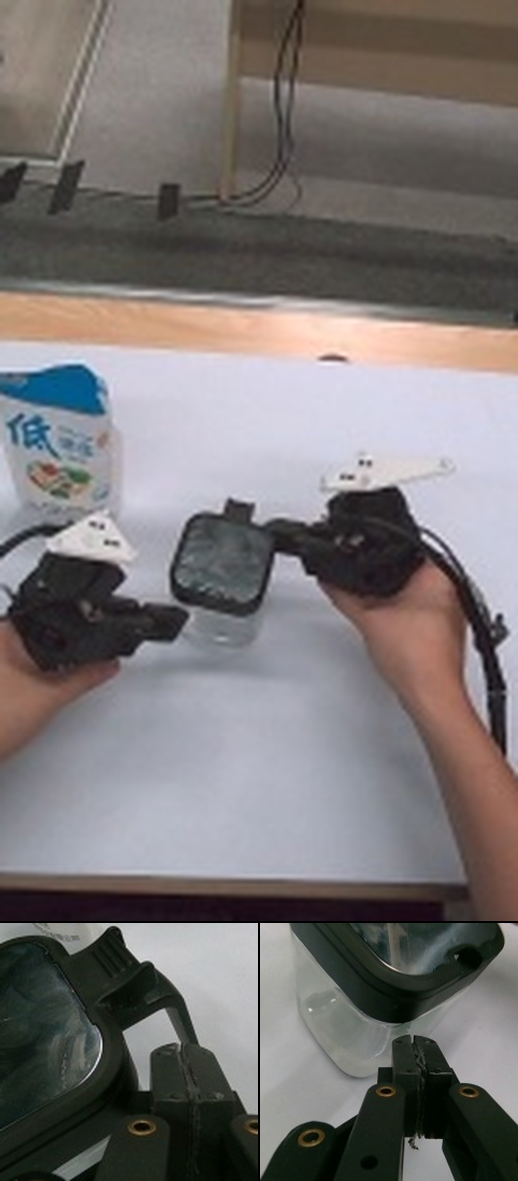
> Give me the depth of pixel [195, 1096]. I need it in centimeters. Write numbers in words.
eight centimetres
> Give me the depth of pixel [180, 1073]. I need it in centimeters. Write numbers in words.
nine centimetres
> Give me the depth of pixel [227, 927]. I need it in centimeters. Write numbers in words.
twenty-three centimetres
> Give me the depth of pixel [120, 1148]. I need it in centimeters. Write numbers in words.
six centimetres
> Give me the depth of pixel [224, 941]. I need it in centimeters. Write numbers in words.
twenty-two centimetres
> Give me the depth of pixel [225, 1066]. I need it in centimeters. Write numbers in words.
seventeen centimetres
